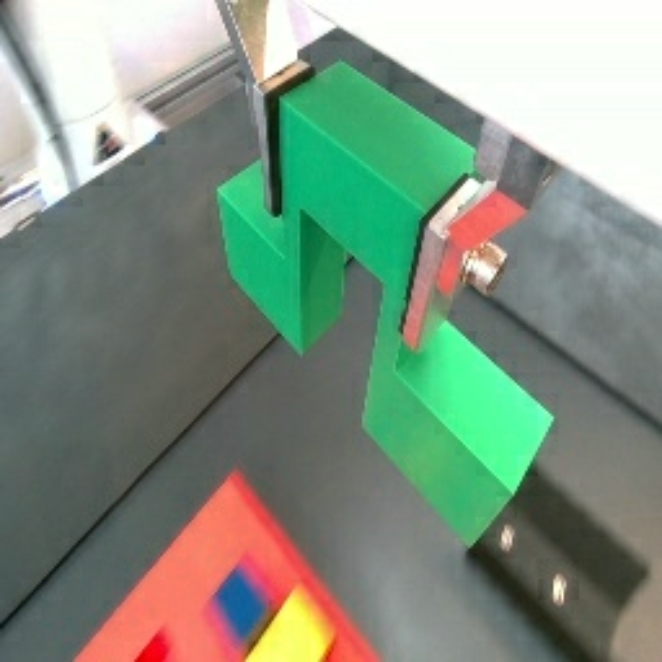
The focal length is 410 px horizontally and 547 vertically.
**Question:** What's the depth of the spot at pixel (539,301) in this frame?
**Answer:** about 49.4 centimetres

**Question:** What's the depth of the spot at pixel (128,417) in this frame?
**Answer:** about 40.1 centimetres

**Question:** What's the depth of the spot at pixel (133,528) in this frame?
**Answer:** about 39.0 centimetres

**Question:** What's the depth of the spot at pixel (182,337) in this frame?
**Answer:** about 43.1 centimetres

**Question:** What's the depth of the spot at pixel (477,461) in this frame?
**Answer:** about 14.5 centimetres

